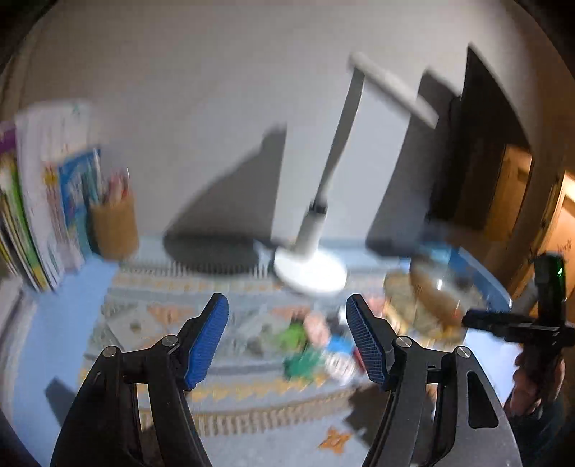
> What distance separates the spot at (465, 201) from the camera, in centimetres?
Looks like 47.2 centimetres.
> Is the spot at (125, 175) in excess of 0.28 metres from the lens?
yes
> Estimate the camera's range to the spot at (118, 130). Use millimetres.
Maybe 294 millimetres.
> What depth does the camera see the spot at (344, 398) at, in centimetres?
I'd say 23.3 centimetres.
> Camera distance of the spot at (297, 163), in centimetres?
The depth is 43.2 centimetres.
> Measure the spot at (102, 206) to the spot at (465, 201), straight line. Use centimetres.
I get 85.5 centimetres.
